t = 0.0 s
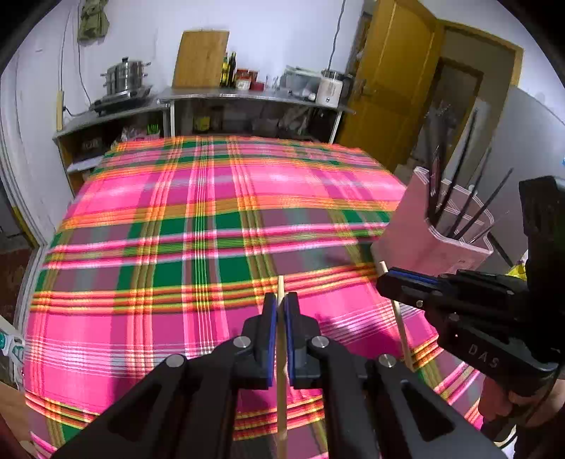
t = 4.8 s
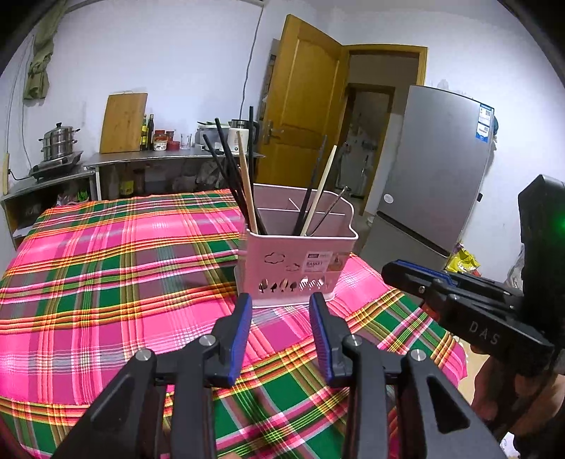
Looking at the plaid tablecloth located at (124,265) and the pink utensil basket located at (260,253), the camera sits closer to the pink utensil basket.
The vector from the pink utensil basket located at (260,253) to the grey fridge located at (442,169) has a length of 1.027 metres.
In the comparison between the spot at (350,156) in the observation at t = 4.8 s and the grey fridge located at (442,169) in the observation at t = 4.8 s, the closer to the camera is the grey fridge located at (442,169) in the observation at t = 4.8 s.
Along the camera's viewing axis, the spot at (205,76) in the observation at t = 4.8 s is 1.239 metres out.
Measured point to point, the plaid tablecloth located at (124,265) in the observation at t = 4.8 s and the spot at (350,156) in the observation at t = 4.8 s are 3.845 metres apart.
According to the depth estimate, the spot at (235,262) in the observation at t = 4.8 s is 0.362 metres from the camera.
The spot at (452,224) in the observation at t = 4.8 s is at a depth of 0.795 metres.
